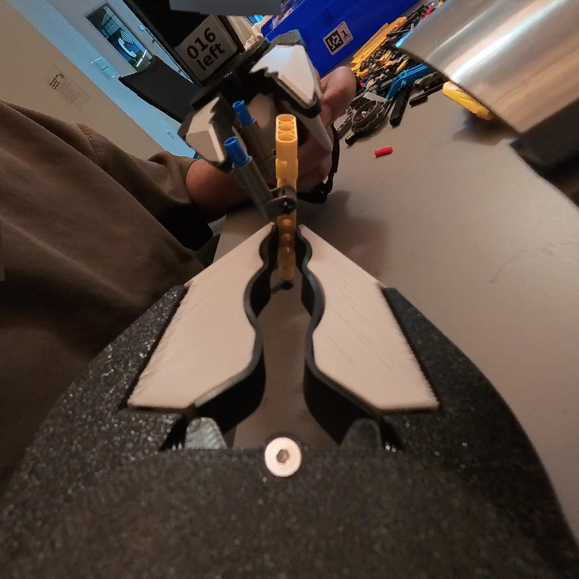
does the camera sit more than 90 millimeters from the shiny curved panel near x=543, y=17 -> No
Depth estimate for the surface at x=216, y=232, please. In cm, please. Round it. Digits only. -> 46
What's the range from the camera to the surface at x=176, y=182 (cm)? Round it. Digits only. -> 40
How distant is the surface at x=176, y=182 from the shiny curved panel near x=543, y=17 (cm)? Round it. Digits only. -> 42
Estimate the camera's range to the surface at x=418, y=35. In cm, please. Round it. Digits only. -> 6
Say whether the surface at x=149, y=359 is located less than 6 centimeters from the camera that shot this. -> No
